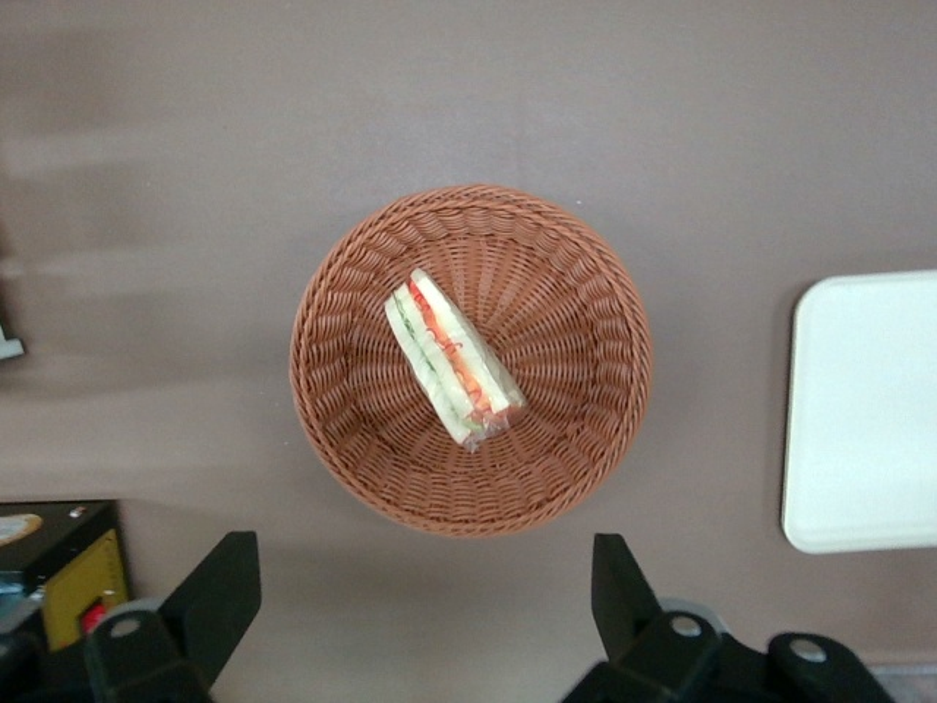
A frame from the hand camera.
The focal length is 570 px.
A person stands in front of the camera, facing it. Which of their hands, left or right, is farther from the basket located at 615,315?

Right

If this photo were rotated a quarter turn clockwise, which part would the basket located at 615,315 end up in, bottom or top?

Bottom

